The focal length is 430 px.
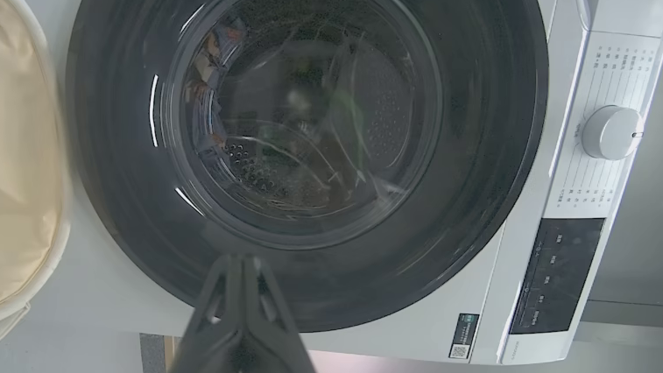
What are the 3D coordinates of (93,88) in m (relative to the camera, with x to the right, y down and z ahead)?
(-0.220, -0.092, 0.375)

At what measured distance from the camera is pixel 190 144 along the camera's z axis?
44.3 cm

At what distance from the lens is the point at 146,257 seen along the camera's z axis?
1.404 ft

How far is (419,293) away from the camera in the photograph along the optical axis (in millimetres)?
437

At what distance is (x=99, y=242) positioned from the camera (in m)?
0.498

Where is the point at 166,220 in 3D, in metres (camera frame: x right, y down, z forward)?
(-0.173, 0.036, 0.432)

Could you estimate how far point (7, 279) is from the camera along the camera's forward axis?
0.359m

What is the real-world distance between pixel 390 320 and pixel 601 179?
25.4cm

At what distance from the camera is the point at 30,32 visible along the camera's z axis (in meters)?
0.343

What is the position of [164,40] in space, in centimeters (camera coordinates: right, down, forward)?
(-15.8, -13.9, 39.6)

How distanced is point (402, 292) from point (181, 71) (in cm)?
31.2

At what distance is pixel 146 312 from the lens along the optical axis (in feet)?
1.749

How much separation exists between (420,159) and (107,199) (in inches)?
12.43

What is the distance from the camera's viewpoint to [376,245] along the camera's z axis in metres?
0.458

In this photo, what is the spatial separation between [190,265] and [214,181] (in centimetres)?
9.6

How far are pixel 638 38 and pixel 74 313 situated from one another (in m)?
0.690

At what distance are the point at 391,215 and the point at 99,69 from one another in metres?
0.317

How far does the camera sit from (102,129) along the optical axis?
15.29 inches
